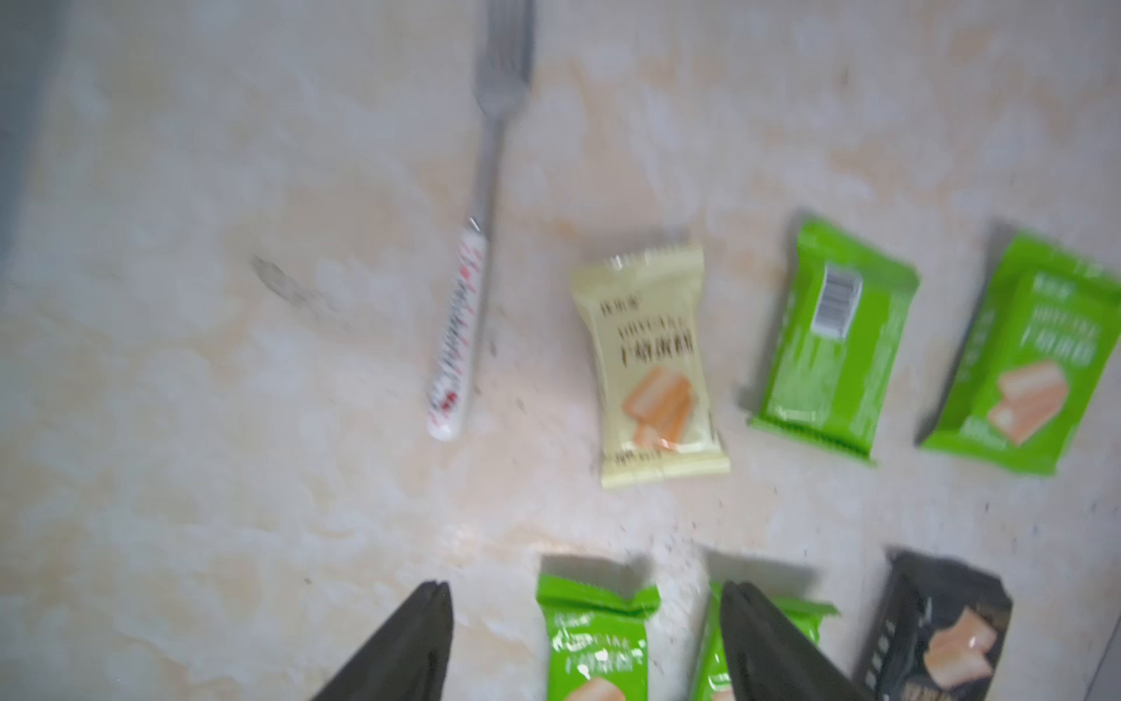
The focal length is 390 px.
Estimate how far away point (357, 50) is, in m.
0.163
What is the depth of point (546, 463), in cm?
17.2
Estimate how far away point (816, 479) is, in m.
0.171
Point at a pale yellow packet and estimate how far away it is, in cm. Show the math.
Position in the image: (655, 364)
Opposite edges: (634, 252), (663, 479)
Size in the image = sqrt((663 - 634)^2 + (479 - 252)^2) = 229 px
Physical size ≈ 8.9 cm
Distance from the camera = focal length * physical size / size in the image = 390 * 8.9 / 229 = 15.2 cm
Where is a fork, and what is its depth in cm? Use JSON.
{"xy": [480, 211], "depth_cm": 16.5}
